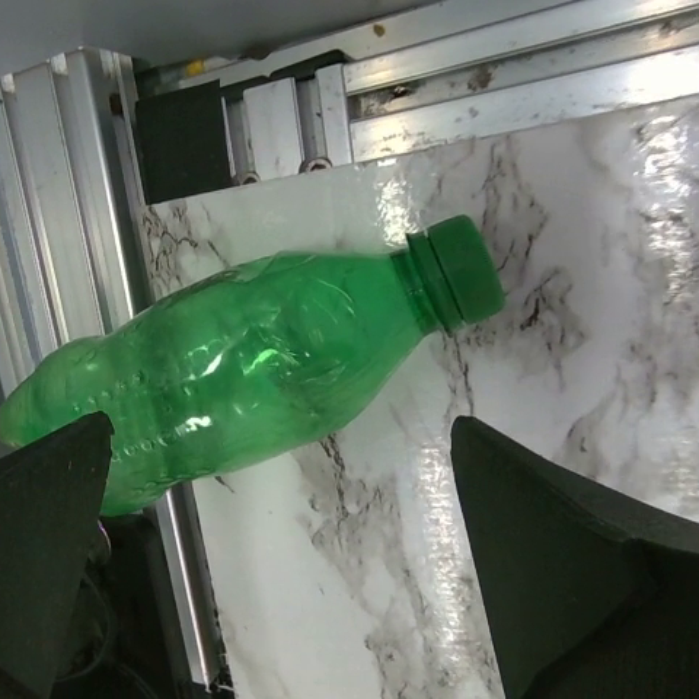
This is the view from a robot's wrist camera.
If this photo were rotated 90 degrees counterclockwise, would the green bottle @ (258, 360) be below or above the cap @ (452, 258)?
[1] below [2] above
1

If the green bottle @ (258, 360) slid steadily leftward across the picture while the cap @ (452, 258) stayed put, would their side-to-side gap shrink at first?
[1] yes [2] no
2

